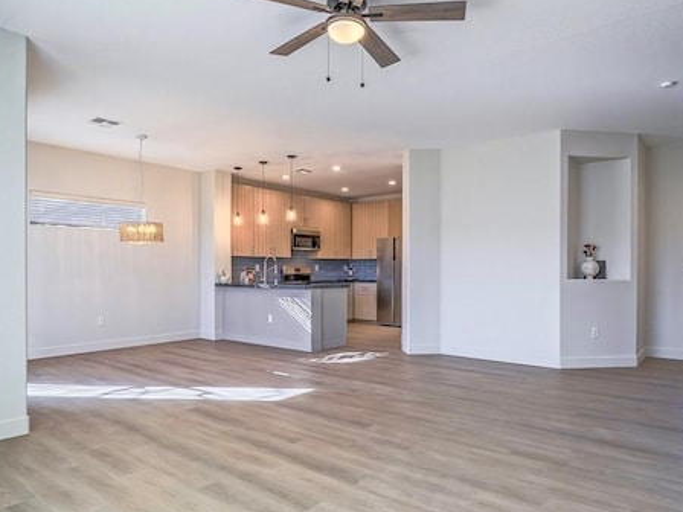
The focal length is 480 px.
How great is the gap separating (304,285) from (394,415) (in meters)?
4.24

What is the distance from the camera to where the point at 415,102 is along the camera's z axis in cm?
470

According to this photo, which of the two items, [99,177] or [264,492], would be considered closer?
[264,492]

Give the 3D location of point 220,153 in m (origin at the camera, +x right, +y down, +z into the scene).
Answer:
(-1.67, -1.42, 6.79)

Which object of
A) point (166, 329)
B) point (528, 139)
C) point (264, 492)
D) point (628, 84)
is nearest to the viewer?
point (264, 492)

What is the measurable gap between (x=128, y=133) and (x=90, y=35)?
100.0 inches

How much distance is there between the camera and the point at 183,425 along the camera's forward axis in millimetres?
3567

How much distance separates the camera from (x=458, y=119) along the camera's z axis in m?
5.25

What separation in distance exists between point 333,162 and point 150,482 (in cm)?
547

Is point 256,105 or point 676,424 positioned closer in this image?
point 676,424

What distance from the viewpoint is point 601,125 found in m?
5.42

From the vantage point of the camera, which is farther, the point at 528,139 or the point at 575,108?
the point at 528,139

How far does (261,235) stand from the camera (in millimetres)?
9016

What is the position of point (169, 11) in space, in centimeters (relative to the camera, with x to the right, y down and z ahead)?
(-105, -150, 305)

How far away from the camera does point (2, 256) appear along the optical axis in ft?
10.9

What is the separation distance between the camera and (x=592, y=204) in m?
6.12

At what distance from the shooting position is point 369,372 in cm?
542

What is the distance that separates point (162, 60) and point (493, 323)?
15.5 ft

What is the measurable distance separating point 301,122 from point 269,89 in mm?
1038

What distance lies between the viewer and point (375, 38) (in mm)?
2760

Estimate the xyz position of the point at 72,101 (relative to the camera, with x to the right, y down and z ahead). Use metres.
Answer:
(-2.56, -1.47, 4.71)

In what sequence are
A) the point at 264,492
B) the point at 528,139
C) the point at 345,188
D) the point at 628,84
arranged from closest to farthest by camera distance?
the point at 264,492 → the point at 628,84 → the point at 528,139 → the point at 345,188

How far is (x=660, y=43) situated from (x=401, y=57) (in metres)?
1.80
